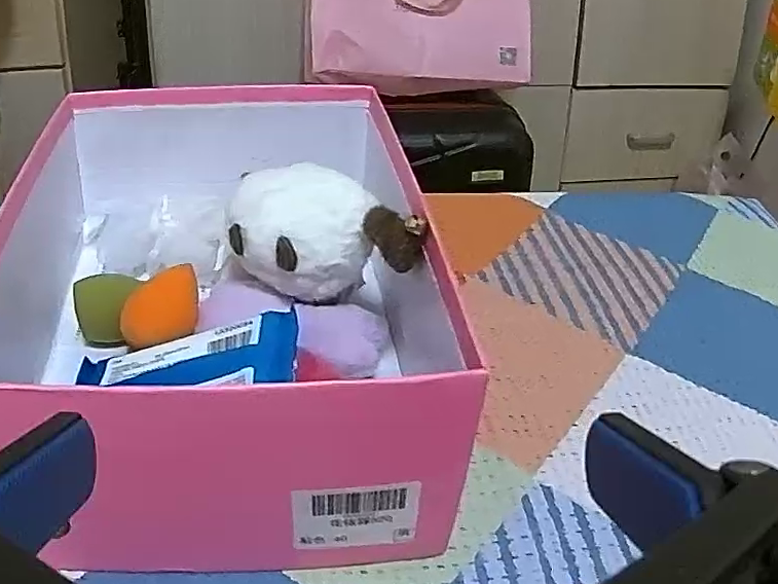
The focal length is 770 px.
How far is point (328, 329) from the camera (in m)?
0.393
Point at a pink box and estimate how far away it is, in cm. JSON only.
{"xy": [212, 430], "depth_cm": 25.4}
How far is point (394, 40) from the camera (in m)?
1.033
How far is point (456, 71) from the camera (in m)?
1.044
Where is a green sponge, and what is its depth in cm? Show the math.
Pixel: (104, 306)
Edges: (107, 274), (107, 348)
Span in the image = 348 - 274 = 74 px
Actual span: about 4.0 cm
Depth = focal length * actual span / span in the image = 770 * 4.0 / 74 = 41.6 cm
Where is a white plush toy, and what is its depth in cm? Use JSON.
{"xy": [304, 234], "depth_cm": 38.4}
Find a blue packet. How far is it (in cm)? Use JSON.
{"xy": [212, 358], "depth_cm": 35.0}
